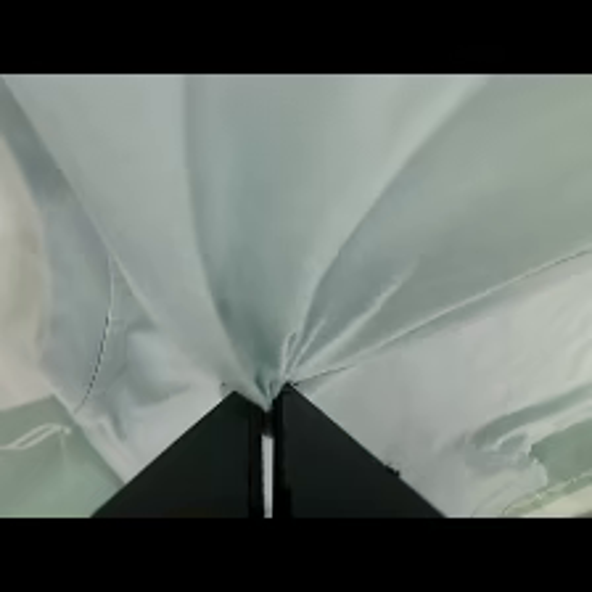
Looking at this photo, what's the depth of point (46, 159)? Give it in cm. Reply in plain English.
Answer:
21.0 cm or so.
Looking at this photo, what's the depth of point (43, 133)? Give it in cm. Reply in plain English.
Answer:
20.4 cm or so.
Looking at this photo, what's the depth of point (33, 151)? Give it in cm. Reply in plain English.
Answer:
20.7 cm or so.
